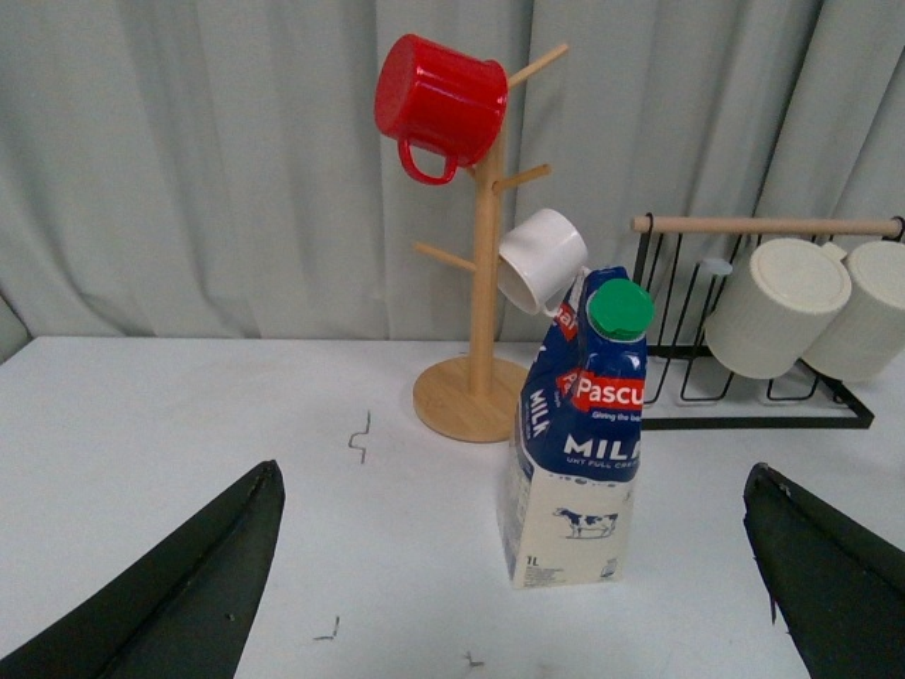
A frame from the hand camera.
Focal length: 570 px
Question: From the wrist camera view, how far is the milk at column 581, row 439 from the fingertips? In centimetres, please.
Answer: 19.7

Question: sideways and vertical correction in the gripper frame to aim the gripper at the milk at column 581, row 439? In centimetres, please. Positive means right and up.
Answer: 5.7, -11.5

